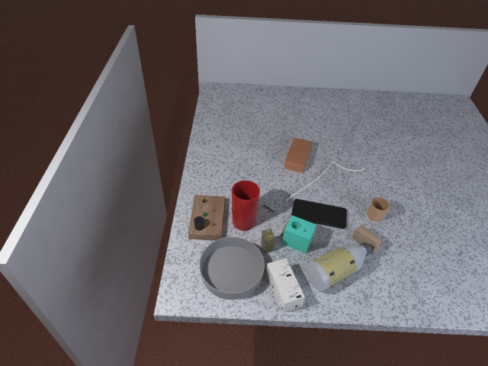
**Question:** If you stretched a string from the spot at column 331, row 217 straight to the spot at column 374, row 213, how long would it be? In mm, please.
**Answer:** About 109 mm.

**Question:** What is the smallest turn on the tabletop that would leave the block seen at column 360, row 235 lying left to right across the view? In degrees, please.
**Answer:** About 51°.

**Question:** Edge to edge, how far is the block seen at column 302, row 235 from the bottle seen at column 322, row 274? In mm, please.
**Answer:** About 41 mm.

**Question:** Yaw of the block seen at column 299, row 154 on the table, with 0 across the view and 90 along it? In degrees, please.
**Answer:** About 72°.

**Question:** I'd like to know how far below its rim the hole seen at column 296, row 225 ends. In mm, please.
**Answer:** About 19 mm.

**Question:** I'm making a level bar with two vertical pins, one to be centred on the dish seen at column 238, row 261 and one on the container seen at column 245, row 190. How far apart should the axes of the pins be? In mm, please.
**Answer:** About 149 mm.

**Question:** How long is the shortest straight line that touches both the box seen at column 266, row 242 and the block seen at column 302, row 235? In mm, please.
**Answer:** About 28 mm.

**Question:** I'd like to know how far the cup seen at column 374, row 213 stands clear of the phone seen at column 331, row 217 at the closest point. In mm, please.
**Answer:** About 54 mm.

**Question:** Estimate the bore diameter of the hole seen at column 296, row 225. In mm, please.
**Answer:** About 24 mm.

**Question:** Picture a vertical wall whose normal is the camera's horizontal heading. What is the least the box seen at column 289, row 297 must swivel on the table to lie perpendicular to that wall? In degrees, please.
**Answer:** About 21°.

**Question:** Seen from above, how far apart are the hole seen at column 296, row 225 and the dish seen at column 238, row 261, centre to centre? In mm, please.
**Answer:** About 176 mm.

